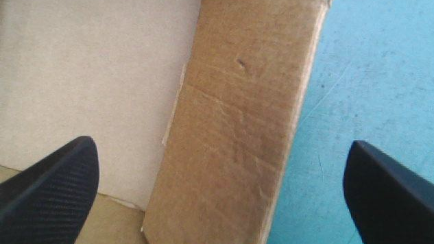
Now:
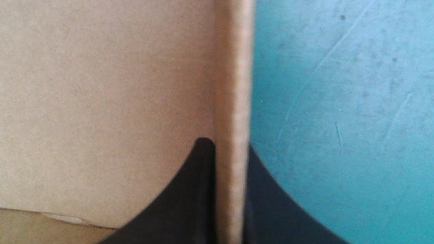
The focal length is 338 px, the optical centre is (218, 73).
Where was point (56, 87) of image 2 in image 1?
[135, 118]
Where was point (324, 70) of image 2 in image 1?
[311, 119]
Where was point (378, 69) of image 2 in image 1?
[345, 121]
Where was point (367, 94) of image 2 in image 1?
[339, 137]
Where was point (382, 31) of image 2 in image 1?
[348, 96]
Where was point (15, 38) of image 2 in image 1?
[114, 84]
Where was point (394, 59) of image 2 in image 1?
[356, 115]
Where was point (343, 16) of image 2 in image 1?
[322, 85]
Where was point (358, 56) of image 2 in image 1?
[333, 111]
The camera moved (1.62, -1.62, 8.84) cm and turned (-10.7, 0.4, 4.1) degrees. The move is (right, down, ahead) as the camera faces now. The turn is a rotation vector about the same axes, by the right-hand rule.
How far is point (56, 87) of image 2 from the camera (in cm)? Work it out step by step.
In image 1: (135, 118)
Lens distortion: small
Without the rotation = (135, 118) rotated by (10.7, -0.4, -4.1) degrees = (134, 61)
Shift in x = 134 − 56 = 78 px
Pixels from centre = 134 − 218 = -84 px
Depth = (focal length × move right − pixels from centre × move ahead) ÷ shift = (338 × 1.62 − (-84) × 8.84) ÷ 78 = (547.56 − (-742.56)) ÷ 78 = 1290.12 ÷ 78 = 16.5 cm
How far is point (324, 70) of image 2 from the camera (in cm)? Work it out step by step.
In image 1: (311, 119)
Lens distortion: small
Without the rotation = (311, 119) rotated by (10.7, -0.4, -4.1) degrees = (309, 49)
Shift in y = 49 − 70 = -21 px
Pixels from centre = 49 − 73 = -24 px
Depth = (focal length × move down − pixels from centre × move ahead) ÷ shift = (338 × (-1.62) − (-24) × 8.84) ÷ (-21) = (-547.56 − (-212.16)) ÷ (-21) = -335.4 ÷ (-21) = 16.0 cm
